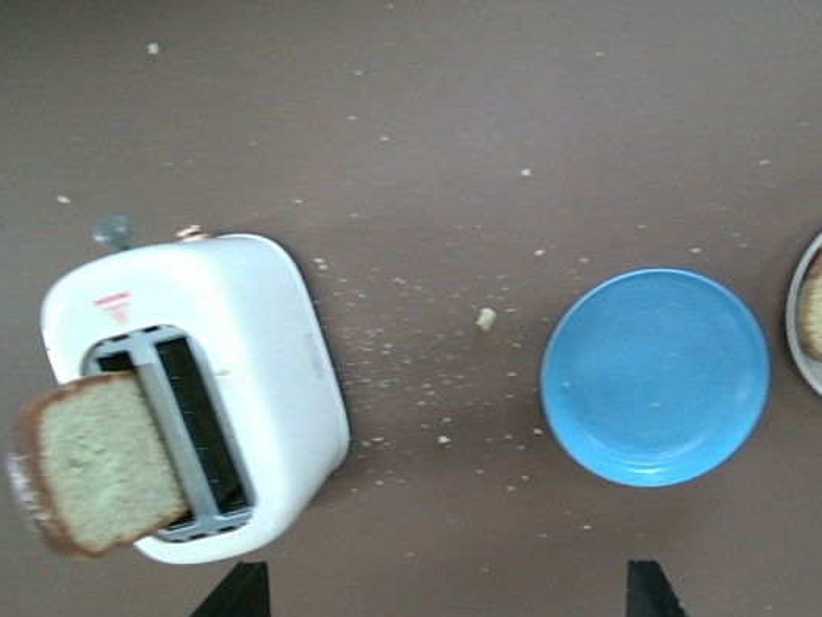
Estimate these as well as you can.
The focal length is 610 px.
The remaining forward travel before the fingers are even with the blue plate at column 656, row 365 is 15 inches.
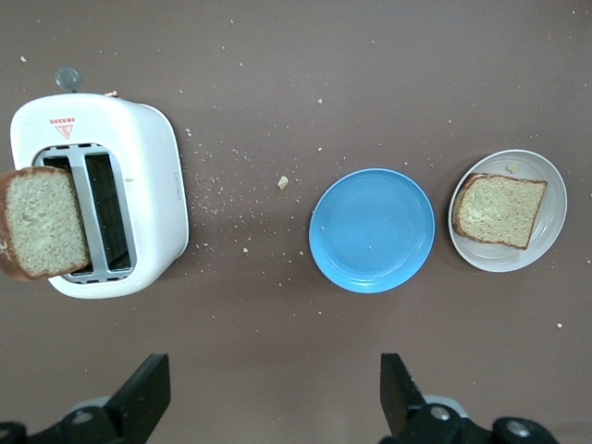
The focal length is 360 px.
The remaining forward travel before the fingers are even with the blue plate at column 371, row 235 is 16 inches.
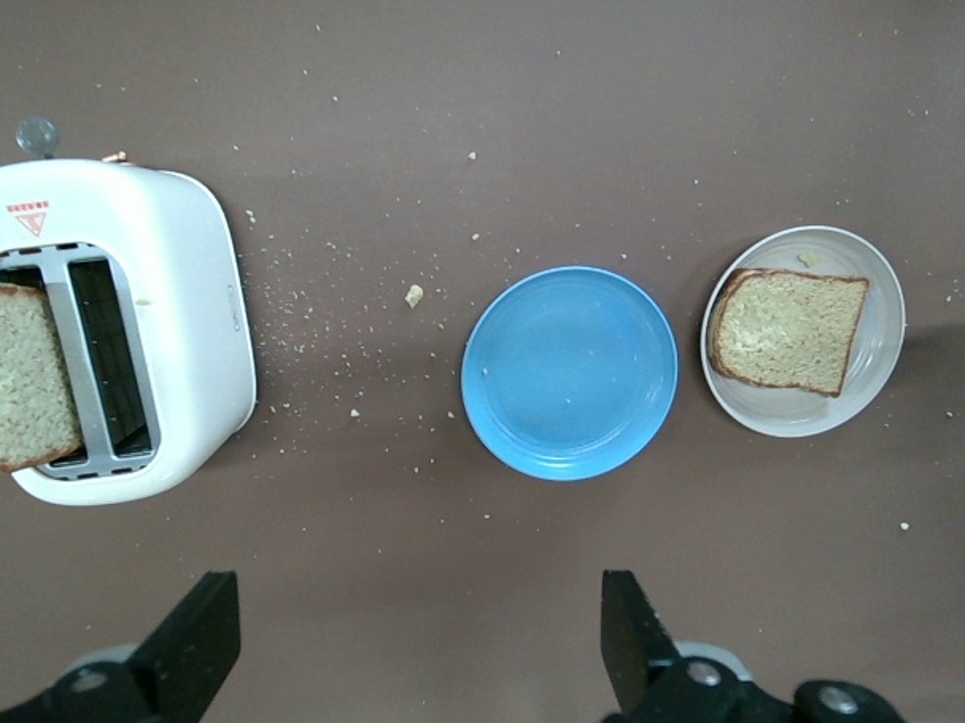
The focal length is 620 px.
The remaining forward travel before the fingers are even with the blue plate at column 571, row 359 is 16 inches.
